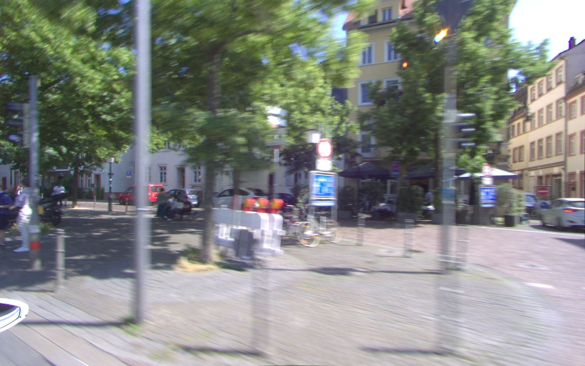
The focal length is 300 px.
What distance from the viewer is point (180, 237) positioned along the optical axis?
9.30 metres

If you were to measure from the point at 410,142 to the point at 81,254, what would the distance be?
13289 mm

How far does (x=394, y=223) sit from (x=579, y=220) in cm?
733

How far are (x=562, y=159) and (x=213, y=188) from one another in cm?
3571

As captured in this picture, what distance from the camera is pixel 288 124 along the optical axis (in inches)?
470

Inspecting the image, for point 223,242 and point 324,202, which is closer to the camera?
point 223,242

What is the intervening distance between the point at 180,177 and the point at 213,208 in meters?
27.6

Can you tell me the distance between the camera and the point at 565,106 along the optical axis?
2836cm

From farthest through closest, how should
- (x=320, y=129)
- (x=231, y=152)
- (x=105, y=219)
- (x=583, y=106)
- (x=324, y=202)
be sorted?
(x=583, y=106)
(x=324, y=202)
(x=105, y=219)
(x=320, y=129)
(x=231, y=152)

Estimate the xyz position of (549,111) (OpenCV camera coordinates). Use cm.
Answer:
(2697, -780, 3145)

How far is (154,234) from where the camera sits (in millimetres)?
9536

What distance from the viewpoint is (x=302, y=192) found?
1913cm

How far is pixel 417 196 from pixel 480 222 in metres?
3.05

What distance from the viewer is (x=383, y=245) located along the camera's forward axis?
916 cm

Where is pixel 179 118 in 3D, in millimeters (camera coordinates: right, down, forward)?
(-1923, -1139, 5095)

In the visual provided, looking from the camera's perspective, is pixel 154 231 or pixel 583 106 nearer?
pixel 154 231

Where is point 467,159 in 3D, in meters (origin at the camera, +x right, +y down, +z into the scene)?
(9.09, -1.44, 15.56)

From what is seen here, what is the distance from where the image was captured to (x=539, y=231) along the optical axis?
1280 cm

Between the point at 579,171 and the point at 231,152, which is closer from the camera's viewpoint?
the point at 231,152

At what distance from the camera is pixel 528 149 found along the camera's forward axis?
35723 mm

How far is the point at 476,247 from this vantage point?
864 cm

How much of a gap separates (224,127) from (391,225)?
10.2 metres

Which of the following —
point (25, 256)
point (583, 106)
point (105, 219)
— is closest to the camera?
point (25, 256)
